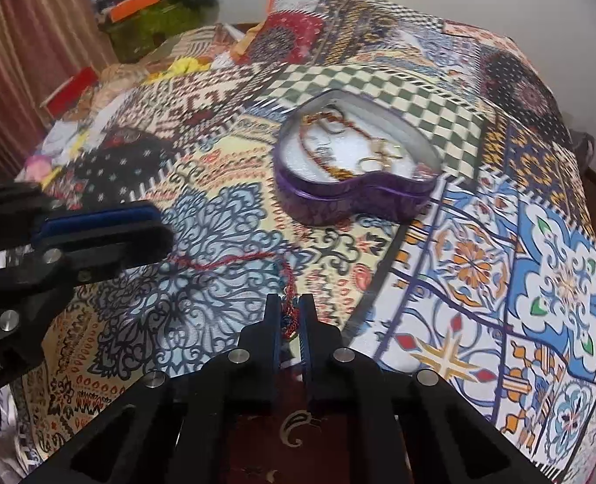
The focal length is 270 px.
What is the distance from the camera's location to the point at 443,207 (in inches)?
6.39

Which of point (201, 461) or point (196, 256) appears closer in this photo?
point (201, 461)

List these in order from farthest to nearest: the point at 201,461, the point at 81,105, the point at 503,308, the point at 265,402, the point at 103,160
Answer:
the point at 81,105
the point at 103,160
the point at 503,308
the point at 265,402
the point at 201,461

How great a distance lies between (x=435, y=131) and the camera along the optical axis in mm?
195

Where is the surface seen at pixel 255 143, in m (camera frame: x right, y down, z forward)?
(-0.031, -0.072, 0.187)

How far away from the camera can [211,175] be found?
176 millimetres

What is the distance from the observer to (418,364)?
105 millimetres

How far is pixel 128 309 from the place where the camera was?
12.1cm

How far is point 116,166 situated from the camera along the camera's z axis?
184mm

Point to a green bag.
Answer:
[154, 14]

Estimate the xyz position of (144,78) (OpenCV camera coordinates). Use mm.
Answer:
(-513, -553, 681)

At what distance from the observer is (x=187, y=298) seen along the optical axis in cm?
12.5

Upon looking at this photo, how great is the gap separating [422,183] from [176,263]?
140 millimetres

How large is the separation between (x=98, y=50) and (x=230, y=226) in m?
1.906

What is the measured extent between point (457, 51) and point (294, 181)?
2.073ft

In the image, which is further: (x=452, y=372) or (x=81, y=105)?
(x=81, y=105)

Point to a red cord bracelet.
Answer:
[232,259]

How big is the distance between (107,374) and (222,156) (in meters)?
0.160

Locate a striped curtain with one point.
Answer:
(9, 57)

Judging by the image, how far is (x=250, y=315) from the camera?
123mm
